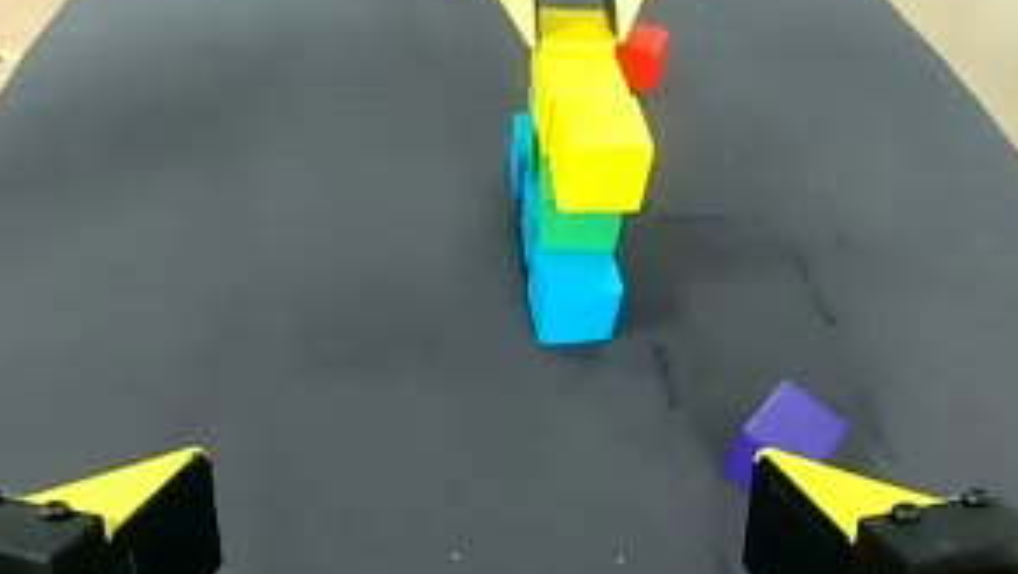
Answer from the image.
If the two vertical halves of the frame changed places, would the purple cube near (792, 421) be found to the right of the centre line? No.
If the left and right halves of the photo were swapped, would the purple cube near (792, 421) end up in the right half? No.
With scissors working down from the picture's top, which of the small matte blue cube near (575, 288) or the purple cube near (792, 421) do they reach first? The small matte blue cube.
